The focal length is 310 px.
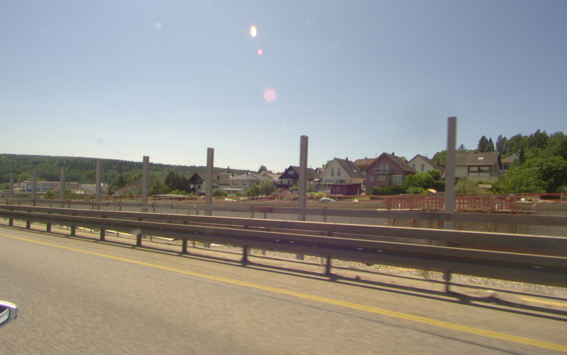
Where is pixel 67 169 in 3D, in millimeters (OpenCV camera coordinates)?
(-15703, -542, 22688)

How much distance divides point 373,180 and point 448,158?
239 ft

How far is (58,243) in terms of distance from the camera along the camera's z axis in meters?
9.04

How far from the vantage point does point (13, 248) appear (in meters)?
8.22

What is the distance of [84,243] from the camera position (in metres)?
9.04

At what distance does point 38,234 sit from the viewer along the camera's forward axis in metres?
10.7

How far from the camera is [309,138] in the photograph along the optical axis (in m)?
11.8

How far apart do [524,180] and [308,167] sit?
189ft

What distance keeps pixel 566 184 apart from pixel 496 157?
18.5 meters

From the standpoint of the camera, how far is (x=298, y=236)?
5.59m

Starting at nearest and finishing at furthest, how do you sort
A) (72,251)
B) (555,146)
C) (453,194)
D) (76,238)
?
(72,251)
(453,194)
(76,238)
(555,146)

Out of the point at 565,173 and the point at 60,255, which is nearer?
the point at 60,255

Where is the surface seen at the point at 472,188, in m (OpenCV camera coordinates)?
(28.87, 1.64, 46.36)

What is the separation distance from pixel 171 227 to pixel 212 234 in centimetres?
136

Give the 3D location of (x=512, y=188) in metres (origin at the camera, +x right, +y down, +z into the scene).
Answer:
(40.38, 1.96, 53.20)

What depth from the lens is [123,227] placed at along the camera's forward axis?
346 inches

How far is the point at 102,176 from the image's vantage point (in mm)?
19906

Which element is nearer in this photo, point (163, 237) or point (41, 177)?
point (163, 237)

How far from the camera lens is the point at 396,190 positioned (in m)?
59.8

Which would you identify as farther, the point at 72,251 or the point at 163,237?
the point at 163,237

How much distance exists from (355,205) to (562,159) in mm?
53544

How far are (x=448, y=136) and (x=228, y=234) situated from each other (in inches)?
266

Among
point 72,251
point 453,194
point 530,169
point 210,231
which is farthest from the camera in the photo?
point 530,169
